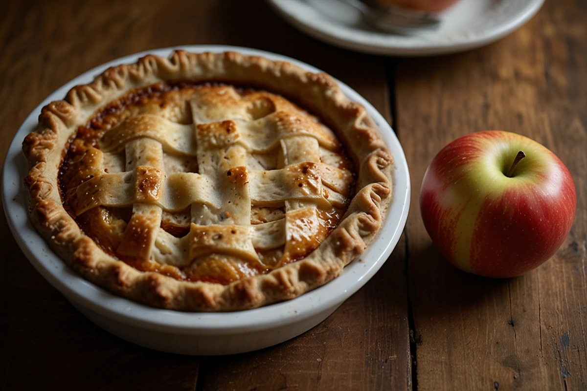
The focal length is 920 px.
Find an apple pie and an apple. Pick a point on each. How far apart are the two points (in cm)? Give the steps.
Apple pie: pixel (208, 180), depth: about 51.5 cm
Apple: pixel (497, 203), depth: about 49.8 cm
Difference across the image: about 15.9 cm
Depth difference = 51.5 - 49.8 = 1.7 cm
Straight-line distance = sqrt(difference across the image^2 + depth difference^2) = sqrt(15.9^2 + 1.7^2) = 16.0 cm
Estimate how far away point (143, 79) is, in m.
0.57
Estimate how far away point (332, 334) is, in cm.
50.8
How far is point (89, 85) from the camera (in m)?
0.56
